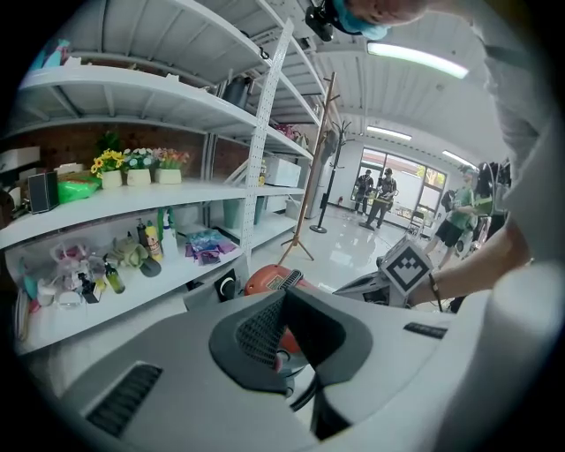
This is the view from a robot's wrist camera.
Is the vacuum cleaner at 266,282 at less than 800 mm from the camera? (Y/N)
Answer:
Y
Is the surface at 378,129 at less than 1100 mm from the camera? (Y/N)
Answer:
N
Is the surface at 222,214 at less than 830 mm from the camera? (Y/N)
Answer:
N
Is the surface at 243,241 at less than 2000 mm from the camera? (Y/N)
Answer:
Y
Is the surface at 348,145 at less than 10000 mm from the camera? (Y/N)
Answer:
Y
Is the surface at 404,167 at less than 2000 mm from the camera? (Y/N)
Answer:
N
